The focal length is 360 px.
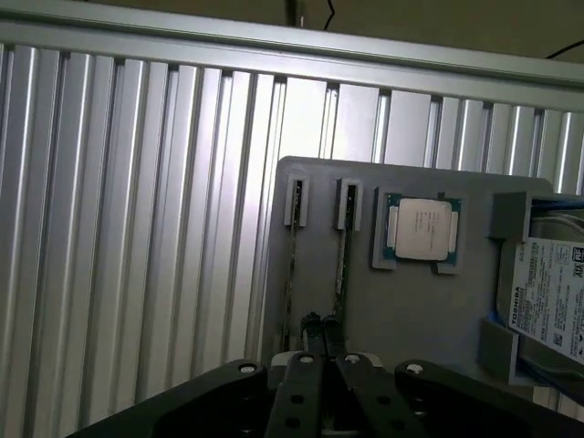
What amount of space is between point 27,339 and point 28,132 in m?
0.15

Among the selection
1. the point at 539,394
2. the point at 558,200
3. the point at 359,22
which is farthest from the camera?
the point at 359,22

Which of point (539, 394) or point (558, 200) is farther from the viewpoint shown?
point (539, 394)

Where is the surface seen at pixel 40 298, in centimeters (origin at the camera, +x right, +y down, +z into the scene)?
(-18.6, 5.6, 26.4)

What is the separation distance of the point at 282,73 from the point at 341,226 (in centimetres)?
12.4

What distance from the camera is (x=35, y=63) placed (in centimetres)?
26.2

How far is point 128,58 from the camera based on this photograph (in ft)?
0.86

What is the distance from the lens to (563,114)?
274mm

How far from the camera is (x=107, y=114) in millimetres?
264

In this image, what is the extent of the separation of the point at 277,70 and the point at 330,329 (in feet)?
0.66

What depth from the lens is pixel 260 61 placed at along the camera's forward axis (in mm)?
266

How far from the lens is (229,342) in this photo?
270 mm

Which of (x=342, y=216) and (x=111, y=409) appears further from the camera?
(x=111, y=409)

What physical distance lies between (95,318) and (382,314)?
8.37 inches

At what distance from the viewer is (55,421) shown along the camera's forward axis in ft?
0.87

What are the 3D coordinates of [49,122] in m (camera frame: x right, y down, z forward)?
(-0.179, -0.074, 0.263)

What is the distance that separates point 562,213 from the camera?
207 millimetres

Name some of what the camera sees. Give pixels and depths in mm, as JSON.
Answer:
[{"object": "Toshiba hard drive", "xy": [547, 296], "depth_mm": 208}, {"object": "square silver processor", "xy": [420, 229], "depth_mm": 249}, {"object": "grey holder", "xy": [365, 302], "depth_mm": 262}]
